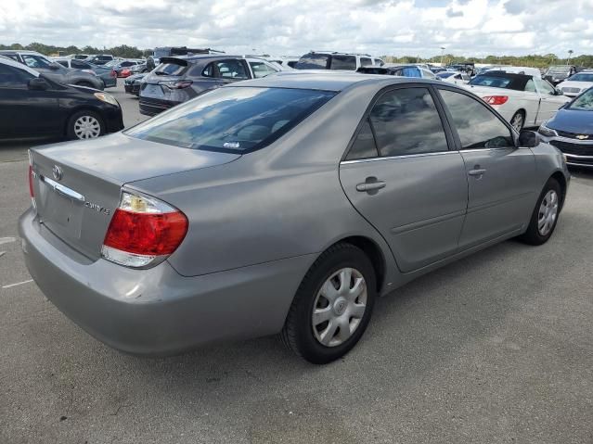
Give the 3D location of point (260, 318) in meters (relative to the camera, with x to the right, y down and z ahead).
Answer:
(-0.18, 0.47, 2.51)

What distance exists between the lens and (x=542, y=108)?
40.8 ft

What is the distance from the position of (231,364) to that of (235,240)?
938 millimetres

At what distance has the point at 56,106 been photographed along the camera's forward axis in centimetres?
894

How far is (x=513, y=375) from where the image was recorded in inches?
112

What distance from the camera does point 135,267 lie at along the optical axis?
7.31 feet

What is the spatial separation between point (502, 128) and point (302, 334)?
262 cm

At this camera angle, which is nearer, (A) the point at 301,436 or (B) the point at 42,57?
(A) the point at 301,436

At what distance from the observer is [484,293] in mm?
3887

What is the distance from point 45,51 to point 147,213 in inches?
3005

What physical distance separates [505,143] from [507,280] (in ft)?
3.64

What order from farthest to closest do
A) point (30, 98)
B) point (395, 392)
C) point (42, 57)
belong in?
point (42, 57)
point (30, 98)
point (395, 392)

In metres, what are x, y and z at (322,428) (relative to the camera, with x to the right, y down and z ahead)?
(0.12, 0.96, 2.40)

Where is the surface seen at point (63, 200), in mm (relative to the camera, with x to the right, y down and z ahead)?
(-1198, -110, 2652)

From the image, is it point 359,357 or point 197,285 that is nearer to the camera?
point 197,285

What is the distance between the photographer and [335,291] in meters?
2.84

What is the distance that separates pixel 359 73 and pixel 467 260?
1928 mm

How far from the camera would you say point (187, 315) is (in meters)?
2.25

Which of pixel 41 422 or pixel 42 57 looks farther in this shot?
pixel 42 57

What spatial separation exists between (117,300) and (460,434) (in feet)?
5.46

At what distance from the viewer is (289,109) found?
9.81 ft

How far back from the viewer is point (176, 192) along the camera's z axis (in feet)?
7.38

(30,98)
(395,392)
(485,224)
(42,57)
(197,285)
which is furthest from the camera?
(42,57)
